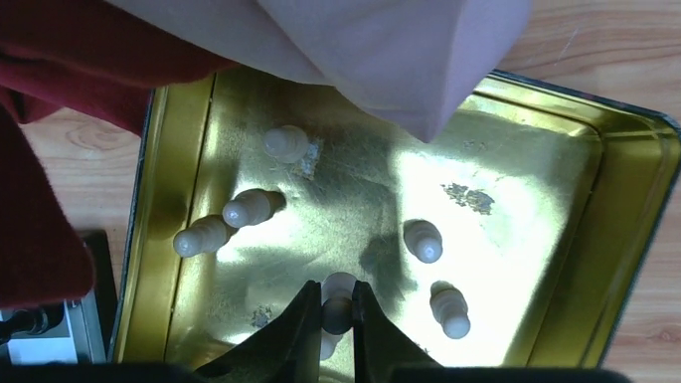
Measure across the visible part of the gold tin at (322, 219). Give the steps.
True size ≈ 17.4 cm
Opposite edges: (132, 217), (656, 223)
Size in the image = √((656 − 132)² + (223 − 217)²) = 524 px
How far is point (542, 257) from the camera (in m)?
0.191
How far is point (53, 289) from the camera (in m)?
0.081
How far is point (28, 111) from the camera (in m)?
0.190
